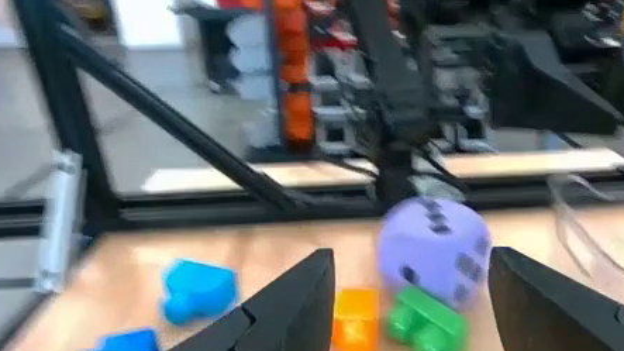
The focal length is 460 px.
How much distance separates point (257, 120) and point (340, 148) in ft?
2.530

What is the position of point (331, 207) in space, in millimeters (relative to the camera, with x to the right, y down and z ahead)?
(26, 40, 560)

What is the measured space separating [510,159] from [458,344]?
0.413 metres

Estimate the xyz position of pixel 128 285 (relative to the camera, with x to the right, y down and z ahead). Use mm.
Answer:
(-184, 112, 483)

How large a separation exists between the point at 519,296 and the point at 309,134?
2507 millimetres

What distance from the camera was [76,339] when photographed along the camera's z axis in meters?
0.416

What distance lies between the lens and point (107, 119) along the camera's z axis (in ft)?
12.373

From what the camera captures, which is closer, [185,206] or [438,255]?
[438,255]

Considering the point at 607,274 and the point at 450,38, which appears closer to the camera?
the point at 450,38

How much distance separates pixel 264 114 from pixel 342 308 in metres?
2.406

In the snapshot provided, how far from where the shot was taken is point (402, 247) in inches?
15.27

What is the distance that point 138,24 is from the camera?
5102mm

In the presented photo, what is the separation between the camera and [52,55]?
19.49 inches

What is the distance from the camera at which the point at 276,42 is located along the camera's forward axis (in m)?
2.454

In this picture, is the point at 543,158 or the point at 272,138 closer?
the point at 543,158

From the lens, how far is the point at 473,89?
0.287 metres

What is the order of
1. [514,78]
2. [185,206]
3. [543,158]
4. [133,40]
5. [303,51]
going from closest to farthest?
[514,78], [185,206], [543,158], [303,51], [133,40]

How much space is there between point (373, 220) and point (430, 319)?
0.217 metres

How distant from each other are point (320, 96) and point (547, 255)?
5.951ft

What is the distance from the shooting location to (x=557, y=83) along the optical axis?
9.08 inches

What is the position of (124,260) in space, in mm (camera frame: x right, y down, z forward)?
(-204, 93, 525)

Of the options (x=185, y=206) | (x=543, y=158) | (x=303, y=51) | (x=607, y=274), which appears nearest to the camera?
(x=607, y=274)

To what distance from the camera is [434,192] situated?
55.8cm
